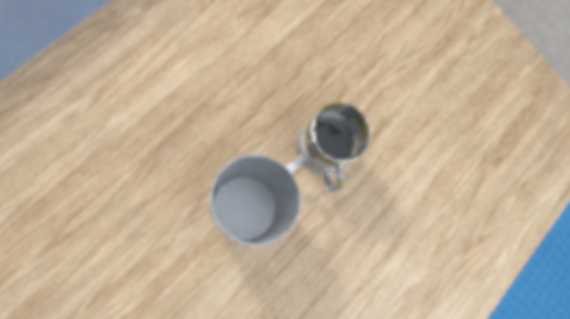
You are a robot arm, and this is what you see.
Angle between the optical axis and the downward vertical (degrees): 19°
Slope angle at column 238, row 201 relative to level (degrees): 0°
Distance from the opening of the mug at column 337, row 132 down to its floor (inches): 2.8 in
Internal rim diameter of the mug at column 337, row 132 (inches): 2.8 in
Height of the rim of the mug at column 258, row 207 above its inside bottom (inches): 3.4 in
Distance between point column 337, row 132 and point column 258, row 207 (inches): 6.1 in
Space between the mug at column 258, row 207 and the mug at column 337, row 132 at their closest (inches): 0.4 in
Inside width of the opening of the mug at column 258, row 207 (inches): 3.7 in
